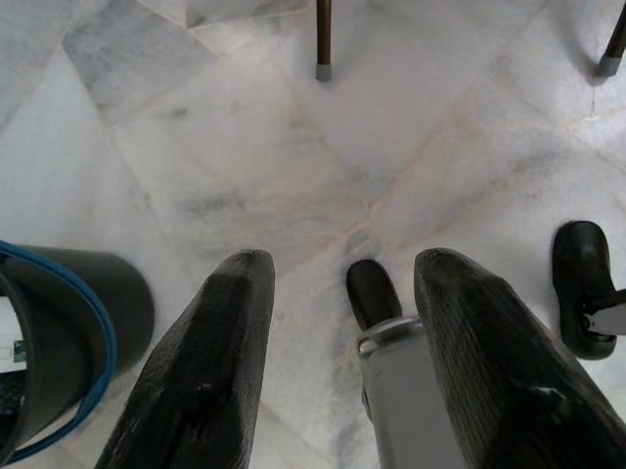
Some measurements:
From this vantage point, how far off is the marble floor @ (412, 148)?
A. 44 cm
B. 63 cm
B
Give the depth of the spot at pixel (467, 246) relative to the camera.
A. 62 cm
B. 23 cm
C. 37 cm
A
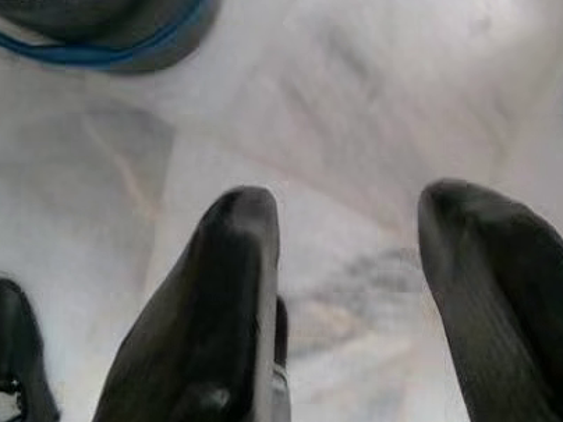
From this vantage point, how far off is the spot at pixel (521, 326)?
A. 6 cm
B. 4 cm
A
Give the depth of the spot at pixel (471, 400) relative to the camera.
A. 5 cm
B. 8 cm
B
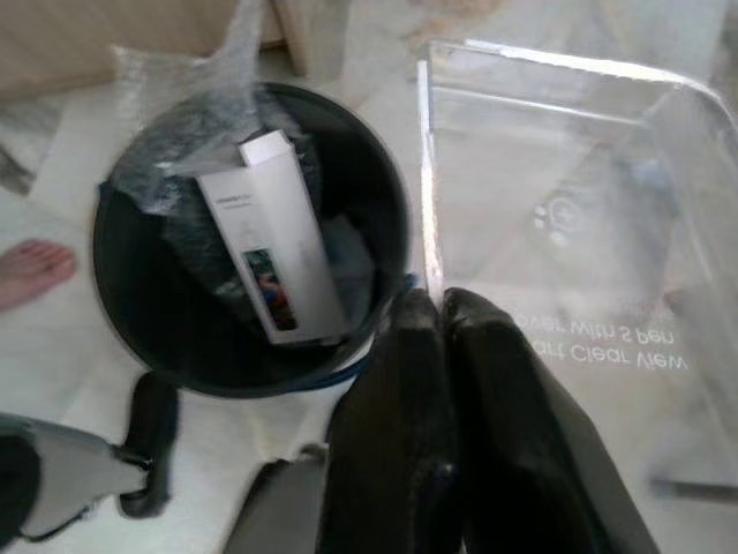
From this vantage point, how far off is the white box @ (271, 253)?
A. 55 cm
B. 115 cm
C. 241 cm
A
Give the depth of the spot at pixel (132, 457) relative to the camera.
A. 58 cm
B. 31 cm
A
